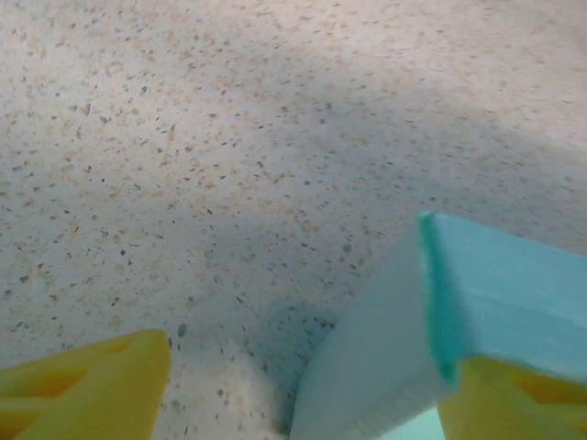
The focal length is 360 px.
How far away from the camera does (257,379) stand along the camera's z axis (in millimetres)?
148

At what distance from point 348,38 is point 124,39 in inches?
5.25

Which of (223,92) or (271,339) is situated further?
(223,92)

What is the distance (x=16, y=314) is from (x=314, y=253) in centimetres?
12.4

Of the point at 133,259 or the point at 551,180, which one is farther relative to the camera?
the point at 551,180

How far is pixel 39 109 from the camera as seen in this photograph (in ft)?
0.535

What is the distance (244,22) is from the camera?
0.211 metres

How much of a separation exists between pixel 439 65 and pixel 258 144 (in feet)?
0.481

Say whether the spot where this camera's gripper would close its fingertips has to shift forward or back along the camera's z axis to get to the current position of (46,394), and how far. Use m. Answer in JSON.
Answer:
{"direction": "back", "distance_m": 0.022}

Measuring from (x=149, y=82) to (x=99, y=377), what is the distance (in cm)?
15.7

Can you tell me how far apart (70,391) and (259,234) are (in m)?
0.112

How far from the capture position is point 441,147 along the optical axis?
0.711ft

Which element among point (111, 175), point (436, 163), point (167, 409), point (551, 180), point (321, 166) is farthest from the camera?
point (551, 180)

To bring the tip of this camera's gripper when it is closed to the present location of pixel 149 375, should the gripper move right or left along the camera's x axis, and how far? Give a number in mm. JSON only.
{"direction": "left", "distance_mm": 36}

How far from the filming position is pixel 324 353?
13.7 cm

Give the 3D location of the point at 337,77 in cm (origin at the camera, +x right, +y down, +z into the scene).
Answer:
(2.6, -8.6, 21.4)

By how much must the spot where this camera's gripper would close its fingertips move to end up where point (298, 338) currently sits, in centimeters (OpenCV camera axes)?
(0.1, 1.8, 6.5)

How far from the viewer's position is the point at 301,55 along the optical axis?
21.3cm

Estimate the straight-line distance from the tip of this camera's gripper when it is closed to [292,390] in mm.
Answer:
68

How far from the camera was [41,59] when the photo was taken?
0.172 metres

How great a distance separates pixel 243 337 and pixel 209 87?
12.9 centimetres

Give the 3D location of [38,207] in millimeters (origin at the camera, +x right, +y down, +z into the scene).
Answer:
(-107, -5, 149)

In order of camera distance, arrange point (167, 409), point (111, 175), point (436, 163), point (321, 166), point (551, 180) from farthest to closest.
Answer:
point (551, 180) → point (436, 163) → point (321, 166) → point (111, 175) → point (167, 409)

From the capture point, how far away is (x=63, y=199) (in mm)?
153

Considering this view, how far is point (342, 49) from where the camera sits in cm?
22.4

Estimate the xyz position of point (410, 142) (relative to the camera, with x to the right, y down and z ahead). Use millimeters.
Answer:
(69, -46, 212)

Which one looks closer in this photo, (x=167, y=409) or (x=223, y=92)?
(x=167, y=409)
